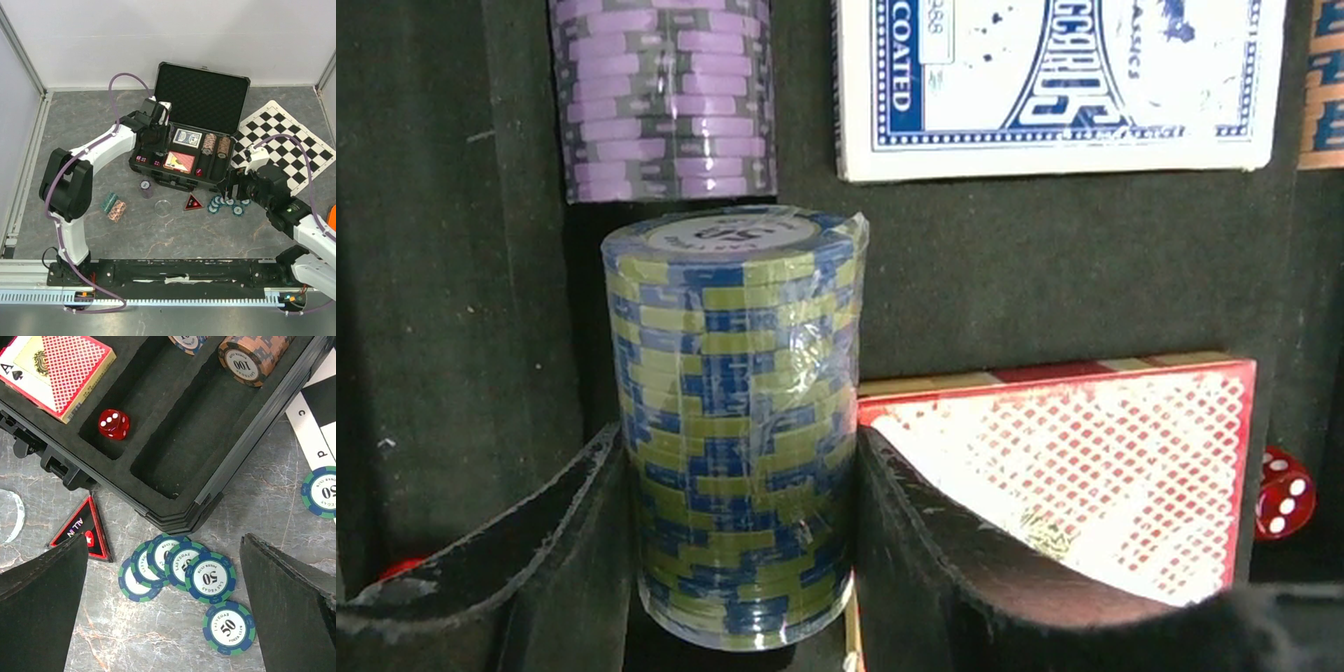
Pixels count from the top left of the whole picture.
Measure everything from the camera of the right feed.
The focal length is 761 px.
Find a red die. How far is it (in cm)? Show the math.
Location: (1281, 494)
Edge pixels: (1283, 536), (1292, 456)
Span in the image = sqrt((1292 - 1283)**2 + (536 - 456)**2) = 81 px
Real span ~ 2.1 cm
Distance from the camera = focal length * real span / span in the image = 761 * 2.1 / 81 = 19.7 cm
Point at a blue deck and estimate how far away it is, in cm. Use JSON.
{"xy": [1053, 45], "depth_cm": 14.2}
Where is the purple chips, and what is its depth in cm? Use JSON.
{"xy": [659, 65], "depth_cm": 12.3}
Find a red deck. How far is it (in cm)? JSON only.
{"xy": [1088, 467], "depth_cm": 16.1}
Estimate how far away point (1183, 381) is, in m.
0.160
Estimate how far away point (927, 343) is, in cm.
15.7
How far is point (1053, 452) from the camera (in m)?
0.159
